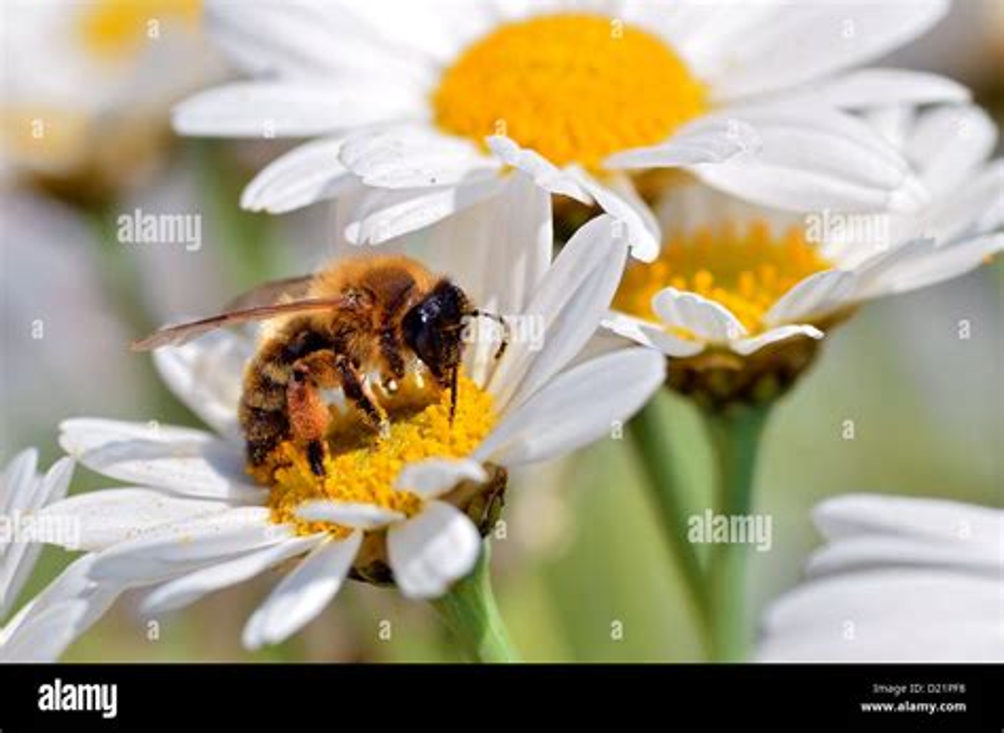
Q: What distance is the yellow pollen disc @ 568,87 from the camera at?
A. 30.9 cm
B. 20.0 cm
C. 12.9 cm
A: C
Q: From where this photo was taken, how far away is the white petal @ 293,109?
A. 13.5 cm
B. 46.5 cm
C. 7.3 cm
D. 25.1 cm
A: A
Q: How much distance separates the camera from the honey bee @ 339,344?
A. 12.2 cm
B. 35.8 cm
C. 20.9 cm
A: A
